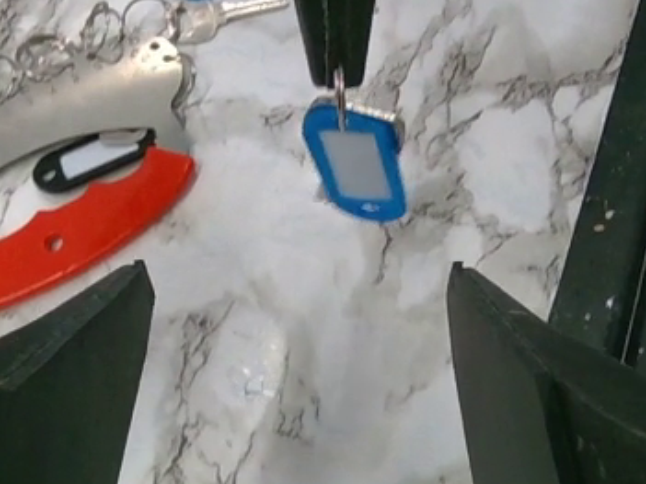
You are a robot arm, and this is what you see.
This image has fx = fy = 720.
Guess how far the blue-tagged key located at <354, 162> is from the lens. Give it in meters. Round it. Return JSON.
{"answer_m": 0.18}
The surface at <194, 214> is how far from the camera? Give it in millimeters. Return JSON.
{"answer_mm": 274}
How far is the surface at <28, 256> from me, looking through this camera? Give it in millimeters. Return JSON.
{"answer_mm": 265}
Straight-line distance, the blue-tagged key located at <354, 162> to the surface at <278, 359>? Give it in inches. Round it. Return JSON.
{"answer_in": 4}
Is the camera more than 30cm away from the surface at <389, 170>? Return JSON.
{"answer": false}
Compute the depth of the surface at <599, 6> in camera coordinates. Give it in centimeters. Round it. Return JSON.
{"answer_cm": 31}
